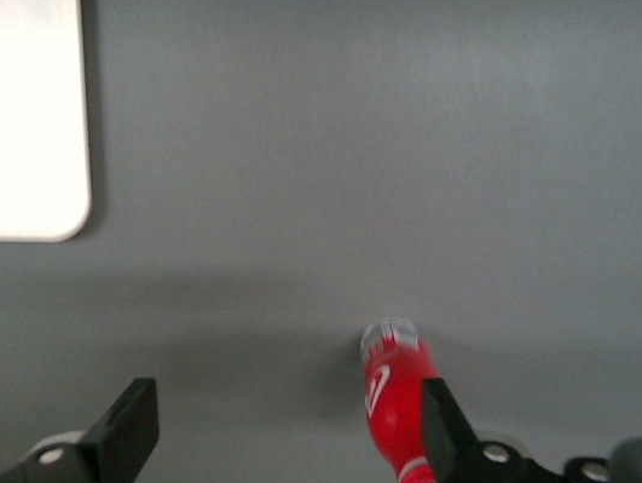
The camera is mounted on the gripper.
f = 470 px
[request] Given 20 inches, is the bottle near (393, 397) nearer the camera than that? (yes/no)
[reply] Yes.
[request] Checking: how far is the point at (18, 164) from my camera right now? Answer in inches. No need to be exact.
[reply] About 15 inches.
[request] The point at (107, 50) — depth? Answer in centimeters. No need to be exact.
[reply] About 35 centimeters.
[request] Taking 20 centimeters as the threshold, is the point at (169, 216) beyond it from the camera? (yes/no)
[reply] Yes.
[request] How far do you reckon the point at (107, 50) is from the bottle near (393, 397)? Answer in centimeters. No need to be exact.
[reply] About 33 centimeters.
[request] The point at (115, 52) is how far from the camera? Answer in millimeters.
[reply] About 355 millimeters.
